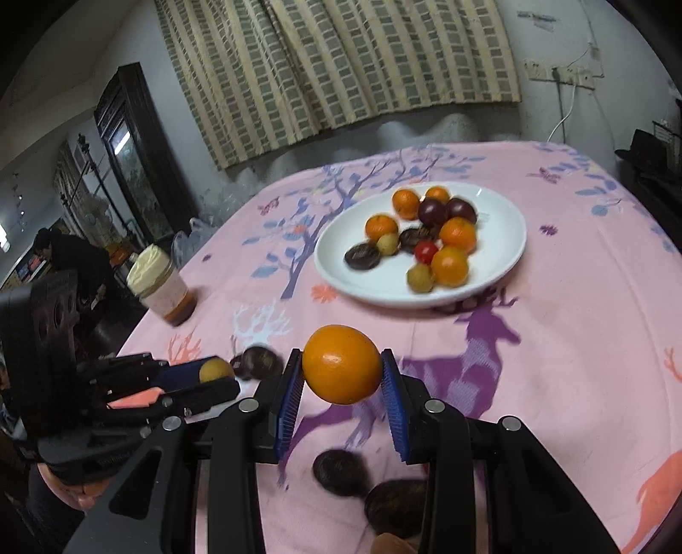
> If a ripple spread out evenly in all directions from the camera, which object would it pass second, the red tomato near (425, 251) or the orange fruit near (342, 362)?
[A] the red tomato [B] the orange fruit
A
> In pixel coordinates with the origin at the top-left and y increasing downward, which has the larger y value: the red tomato near (425, 251) or the orange fruit near (342, 362)?
[A] the orange fruit [B] the red tomato
A
> Were both items moved onto the same ray from the camera without changing their distances, which would be the occluder, the orange fruit near (342, 362) or the round dark fruit near (363, 256)?
[A] the orange fruit [B] the round dark fruit
A
